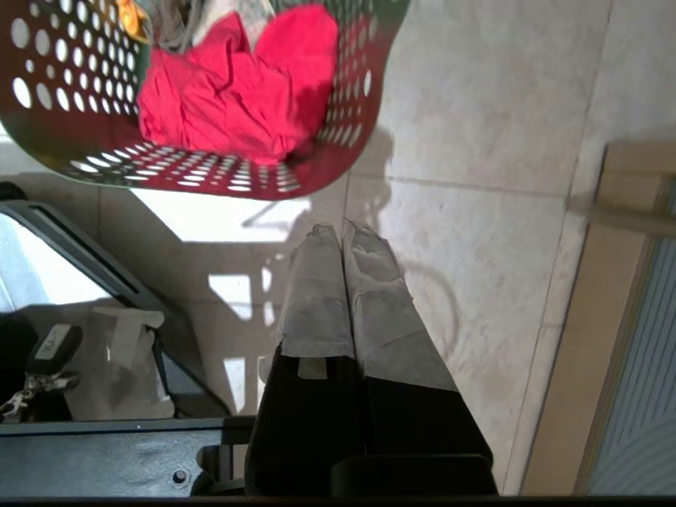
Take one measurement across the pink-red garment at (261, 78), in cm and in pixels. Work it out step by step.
Physical size ≈ 19.7 cm
Endpoints: (151, 57), (329, 92)
Apparent size = √((329 − 151)² + (92 − 57)²) = 181 px
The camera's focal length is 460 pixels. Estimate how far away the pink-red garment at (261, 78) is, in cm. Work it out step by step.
Depth = focal length × physical size ÷ apparent size = 460 × 19.7 ÷ 181 = 50.1 cm
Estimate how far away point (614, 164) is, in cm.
64.8
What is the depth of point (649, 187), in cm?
58.5
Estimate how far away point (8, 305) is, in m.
0.383
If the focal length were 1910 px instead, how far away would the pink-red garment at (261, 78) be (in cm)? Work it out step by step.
Depth = focal length × physical size ÷ apparent size = 1910 × 19.7 ÷ 181 = 207.9 cm
